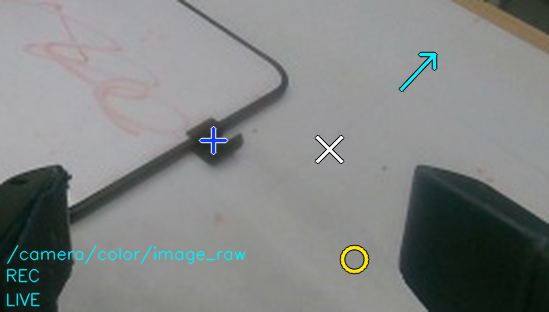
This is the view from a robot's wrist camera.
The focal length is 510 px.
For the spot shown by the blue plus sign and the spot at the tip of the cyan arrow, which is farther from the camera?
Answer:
The spot at the tip of the cyan arrow
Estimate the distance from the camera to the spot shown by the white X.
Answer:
24.0 cm
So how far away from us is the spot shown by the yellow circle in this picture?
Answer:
19.7 cm
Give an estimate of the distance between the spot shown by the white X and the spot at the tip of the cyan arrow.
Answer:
14.5 cm
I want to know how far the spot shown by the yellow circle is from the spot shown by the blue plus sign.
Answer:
7.5 cm
